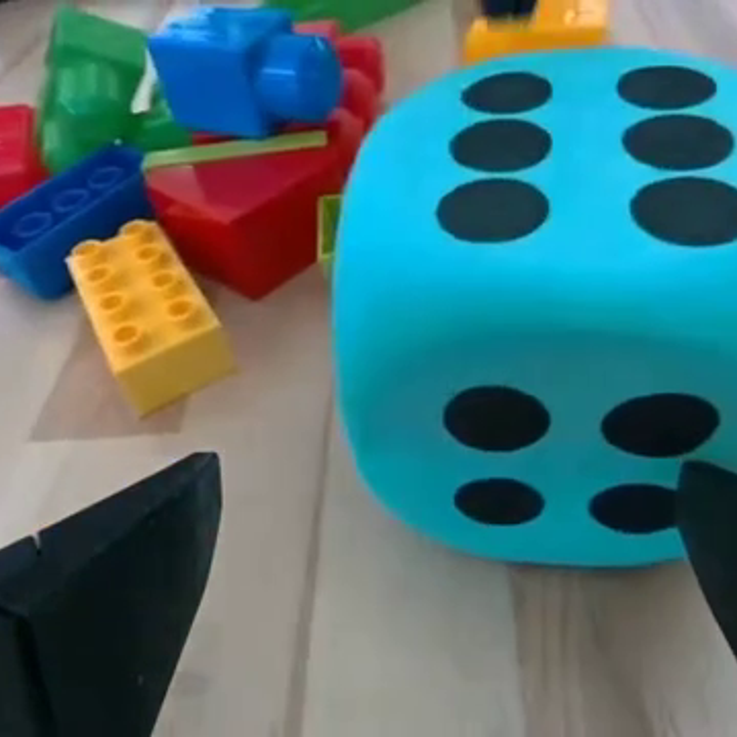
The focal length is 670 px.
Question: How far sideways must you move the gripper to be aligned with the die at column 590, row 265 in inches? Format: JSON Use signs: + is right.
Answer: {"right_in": 0.7}

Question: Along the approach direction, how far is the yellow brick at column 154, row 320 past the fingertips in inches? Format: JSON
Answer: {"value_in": 3.4}

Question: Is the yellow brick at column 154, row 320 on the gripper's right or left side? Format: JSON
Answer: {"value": "left"}

